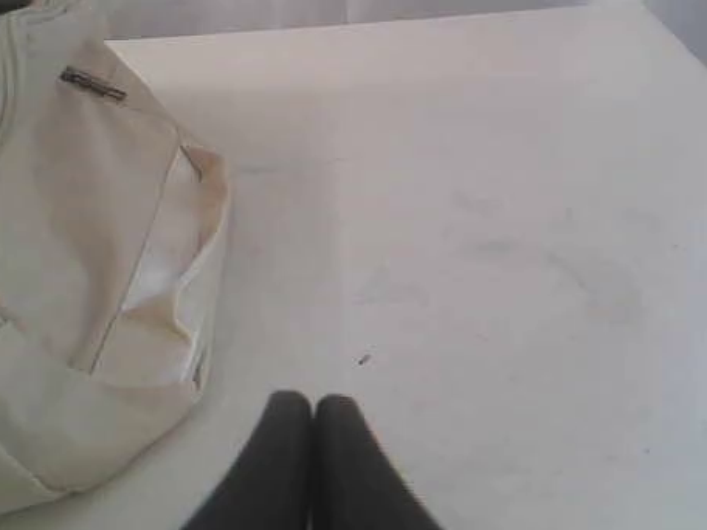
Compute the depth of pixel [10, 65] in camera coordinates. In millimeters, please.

244 millimeters

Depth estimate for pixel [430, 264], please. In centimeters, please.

41.6 centimeters

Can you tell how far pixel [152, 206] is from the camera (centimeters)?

35.2 centimeters

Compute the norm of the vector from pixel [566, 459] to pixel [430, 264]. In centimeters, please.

13.7 centimeters

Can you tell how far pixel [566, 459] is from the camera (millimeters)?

312 millimeters

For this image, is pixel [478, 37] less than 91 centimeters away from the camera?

yes

